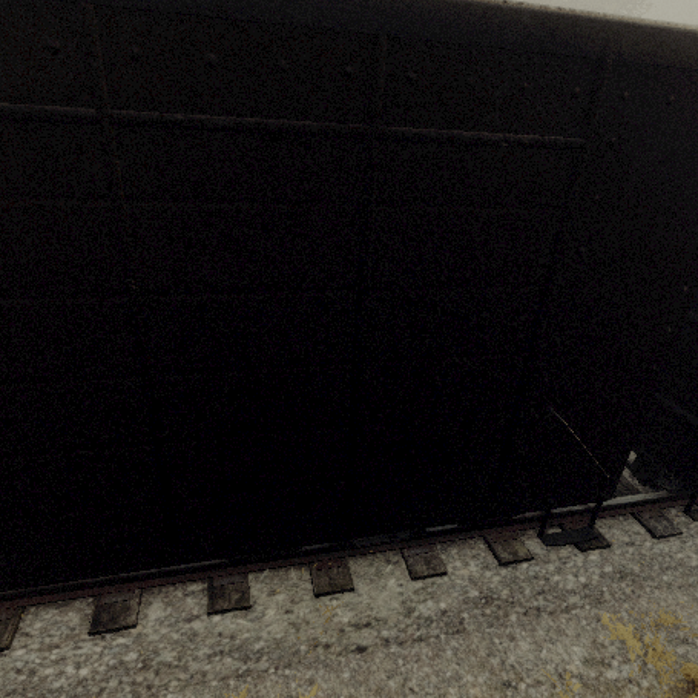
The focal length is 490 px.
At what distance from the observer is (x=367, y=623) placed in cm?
459

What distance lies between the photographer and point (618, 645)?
4.59 metres

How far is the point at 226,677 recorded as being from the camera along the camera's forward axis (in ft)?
13.6

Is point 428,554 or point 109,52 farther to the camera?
point 428,554

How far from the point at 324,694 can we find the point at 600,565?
3353 millimetres

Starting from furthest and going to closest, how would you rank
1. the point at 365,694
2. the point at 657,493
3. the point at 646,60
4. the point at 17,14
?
1. the point at 657,493
2. the point at 365,694
3. the point at 646,60
4. the point at 17,14

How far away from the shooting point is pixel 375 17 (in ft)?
8.19

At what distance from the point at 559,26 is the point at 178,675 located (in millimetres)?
5426

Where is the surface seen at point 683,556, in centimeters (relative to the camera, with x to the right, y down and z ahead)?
(393, 245, 551)

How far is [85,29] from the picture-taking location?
7.45 ft

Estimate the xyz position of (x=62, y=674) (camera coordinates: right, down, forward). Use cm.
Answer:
(-244, 279, 402)

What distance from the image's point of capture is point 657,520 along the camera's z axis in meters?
5.92

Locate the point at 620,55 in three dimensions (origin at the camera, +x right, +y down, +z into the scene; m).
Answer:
(1.52, -1.61, 2.84)

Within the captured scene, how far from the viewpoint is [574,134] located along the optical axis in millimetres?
3018

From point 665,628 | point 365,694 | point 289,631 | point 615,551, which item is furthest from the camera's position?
point 615,551

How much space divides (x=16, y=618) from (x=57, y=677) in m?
0.75

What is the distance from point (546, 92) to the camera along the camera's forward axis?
9.45 feet

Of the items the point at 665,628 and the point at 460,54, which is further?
the point at 665,628

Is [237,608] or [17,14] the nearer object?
[17,14]

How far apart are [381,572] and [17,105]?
15.8 ft

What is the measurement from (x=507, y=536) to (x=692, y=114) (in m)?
4.40

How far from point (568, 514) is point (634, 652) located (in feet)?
5.29

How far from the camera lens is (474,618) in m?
4.74
